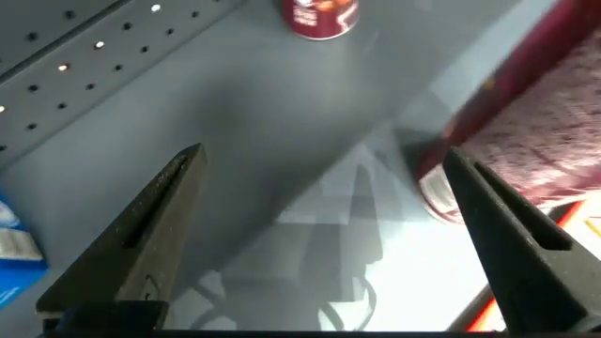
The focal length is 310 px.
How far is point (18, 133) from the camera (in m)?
0.216
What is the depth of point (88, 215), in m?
0.212
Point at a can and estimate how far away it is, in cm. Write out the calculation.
Location: (320, 19)
Edge pixels: (285, 20), (357, 20)
Apparent size = 357 - 285 = 72 px
Real size ≈ 5.9 cm
Depth = focal length * real size / apparent size = 310 * 5.9 / 72 = 25.4 cm
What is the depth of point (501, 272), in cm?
8.9
